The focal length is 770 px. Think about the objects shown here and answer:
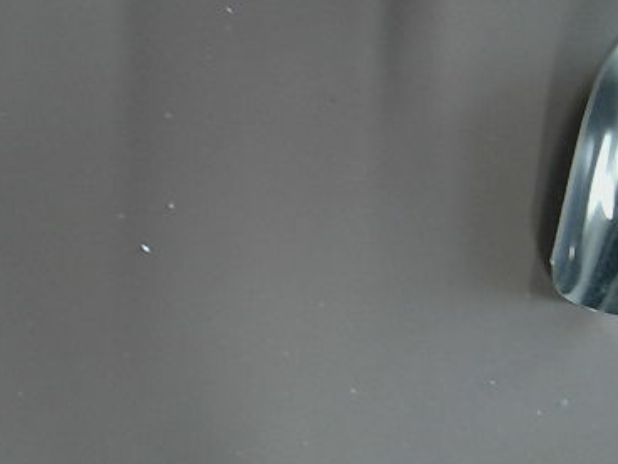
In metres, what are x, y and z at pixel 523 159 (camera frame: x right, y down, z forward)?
(0.101, -0.034, 0.374)

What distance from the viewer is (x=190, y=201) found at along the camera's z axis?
360 mm

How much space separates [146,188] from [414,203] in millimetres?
126

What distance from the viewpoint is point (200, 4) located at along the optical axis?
0.357 m

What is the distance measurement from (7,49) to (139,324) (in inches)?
5.59

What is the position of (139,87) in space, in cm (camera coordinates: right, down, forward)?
(-7.9, -6.7, 35.6)

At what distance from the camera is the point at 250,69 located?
36.0 centimetres

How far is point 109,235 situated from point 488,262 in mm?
179

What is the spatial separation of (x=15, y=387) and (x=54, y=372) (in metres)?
0.019

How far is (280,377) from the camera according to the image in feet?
1.203

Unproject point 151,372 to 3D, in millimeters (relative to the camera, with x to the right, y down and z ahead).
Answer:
(-74, 66, 361)

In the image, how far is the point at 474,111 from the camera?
0.371 meters

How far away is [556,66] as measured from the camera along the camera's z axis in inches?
14.68

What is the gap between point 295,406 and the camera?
368 mm

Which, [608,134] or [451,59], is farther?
[451,59]

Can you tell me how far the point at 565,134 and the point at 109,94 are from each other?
21.6cm

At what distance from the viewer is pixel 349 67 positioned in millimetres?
364

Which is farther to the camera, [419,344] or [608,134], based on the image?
[419,344]

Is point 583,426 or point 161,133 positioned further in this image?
point 583,426

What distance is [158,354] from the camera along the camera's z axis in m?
0.361

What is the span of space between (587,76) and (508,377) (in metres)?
0.148
